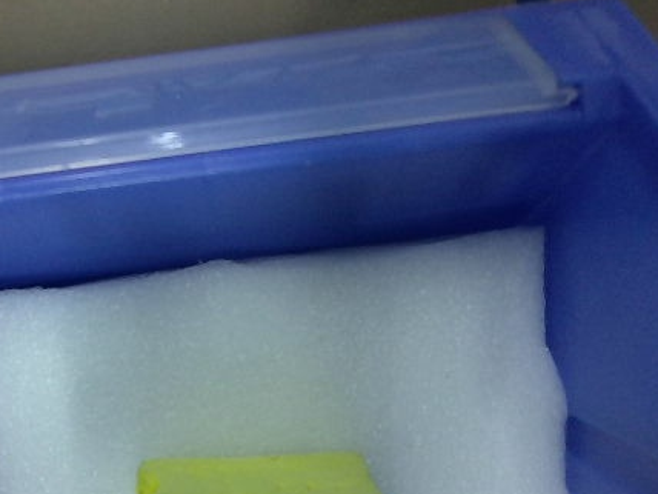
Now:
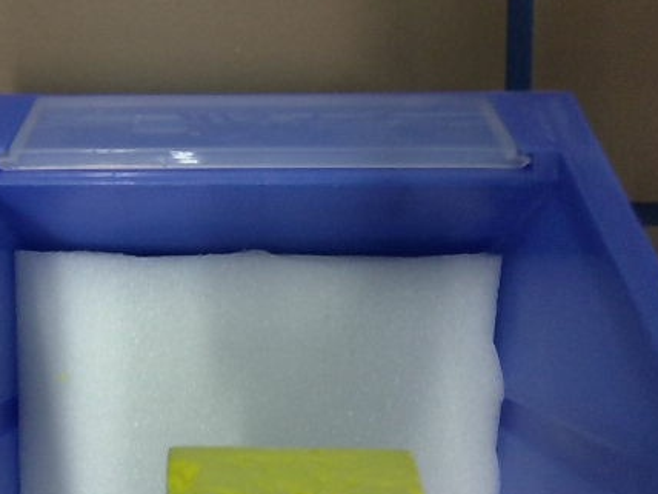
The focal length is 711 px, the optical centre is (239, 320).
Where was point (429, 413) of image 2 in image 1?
[472, 446]
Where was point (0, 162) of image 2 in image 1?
out of view
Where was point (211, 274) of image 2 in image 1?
[161, 301]
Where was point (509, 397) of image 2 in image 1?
[576, 415]
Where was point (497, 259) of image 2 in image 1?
[538, 233]
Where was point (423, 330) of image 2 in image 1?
[451, 338]
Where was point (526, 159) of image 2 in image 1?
[572, 92]
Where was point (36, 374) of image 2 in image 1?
out of view
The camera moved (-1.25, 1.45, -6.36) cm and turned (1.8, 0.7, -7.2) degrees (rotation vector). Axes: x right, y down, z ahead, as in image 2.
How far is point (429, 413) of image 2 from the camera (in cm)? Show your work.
In image 1: (472, 446)
Lens distortion: small
With the camera's turn undone = (472, 446) rotated by (-1.8, -0.7, 7.2) degrees = (445, 496)
Disparity in y = 496 - 413 = 83 px
Pixels from centre = 496 - 320 = 176 px
Depth = (focal length × move down - pixels from centre × move ahead) / disparity = (711 × 1.45 - 176 × (-6.36)) / 83 = (1030.95 - (-1119.36)) / 83 = 2150.31 / 83 = 25.9 cm
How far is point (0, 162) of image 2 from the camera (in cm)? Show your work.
In image 1: out of view, so can't triangulate
Depth ≈ 21.8 cm
